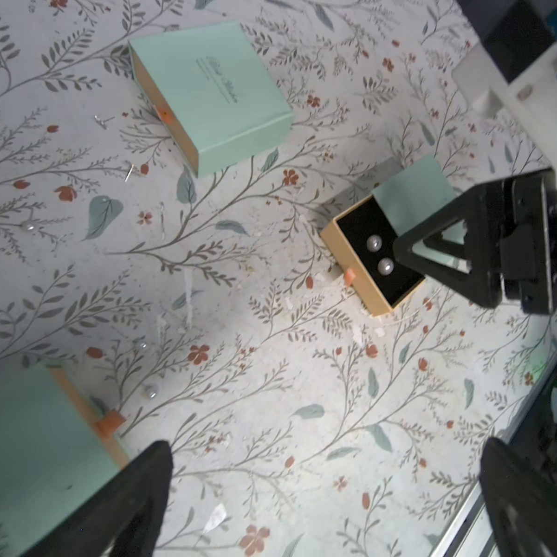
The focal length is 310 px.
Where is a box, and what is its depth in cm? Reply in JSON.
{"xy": [208, 86], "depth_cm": 23.6}
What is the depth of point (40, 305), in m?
0.195
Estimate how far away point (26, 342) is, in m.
0.188
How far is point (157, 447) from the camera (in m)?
0.089
